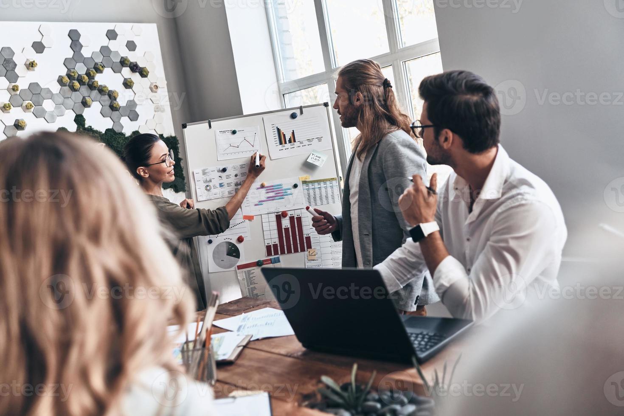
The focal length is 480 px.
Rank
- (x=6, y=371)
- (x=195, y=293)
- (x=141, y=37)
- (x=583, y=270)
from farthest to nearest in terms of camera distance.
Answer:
(x=141, y=37), (x=195, y=293), (x=583, y=270), (x=6, y=371)

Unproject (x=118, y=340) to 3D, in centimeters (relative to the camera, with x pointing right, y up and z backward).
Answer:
(-24, -17, -60)

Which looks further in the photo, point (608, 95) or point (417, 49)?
point (417, 49)

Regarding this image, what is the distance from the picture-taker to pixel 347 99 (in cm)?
234

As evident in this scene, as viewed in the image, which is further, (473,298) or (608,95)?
(608,95)

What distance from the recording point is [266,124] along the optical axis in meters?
3.03

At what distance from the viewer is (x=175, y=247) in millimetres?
2588

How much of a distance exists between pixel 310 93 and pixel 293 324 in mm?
2638

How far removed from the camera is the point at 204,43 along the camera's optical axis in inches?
149

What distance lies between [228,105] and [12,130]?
1.47 m

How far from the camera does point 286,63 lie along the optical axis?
3803 mm

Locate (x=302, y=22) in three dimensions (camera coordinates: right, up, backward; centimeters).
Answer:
(-7, 140, -360)

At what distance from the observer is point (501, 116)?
6.80ft

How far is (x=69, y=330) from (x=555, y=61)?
1.95 metres

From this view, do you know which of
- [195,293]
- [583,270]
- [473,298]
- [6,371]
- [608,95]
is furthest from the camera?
[195,293]

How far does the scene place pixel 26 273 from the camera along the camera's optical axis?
578 mm

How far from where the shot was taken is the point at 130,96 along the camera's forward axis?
356 cm

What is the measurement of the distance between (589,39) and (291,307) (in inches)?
59.2

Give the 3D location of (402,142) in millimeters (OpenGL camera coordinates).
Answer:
(414, 301, -2180)

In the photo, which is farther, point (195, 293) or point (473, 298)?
point (195, 293)

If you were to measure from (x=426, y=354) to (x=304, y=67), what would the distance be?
2970mm

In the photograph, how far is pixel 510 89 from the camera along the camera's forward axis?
2.01 meters

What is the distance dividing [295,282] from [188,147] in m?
2.09
